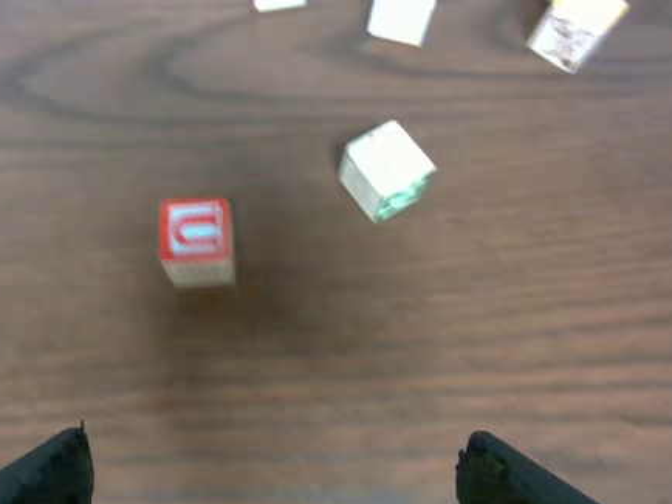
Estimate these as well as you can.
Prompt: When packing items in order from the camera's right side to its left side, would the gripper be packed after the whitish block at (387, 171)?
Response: yes

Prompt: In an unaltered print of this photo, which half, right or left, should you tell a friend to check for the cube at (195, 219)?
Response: left

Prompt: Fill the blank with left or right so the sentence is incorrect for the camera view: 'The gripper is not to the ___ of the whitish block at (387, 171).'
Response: left

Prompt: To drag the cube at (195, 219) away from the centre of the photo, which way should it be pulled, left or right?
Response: left

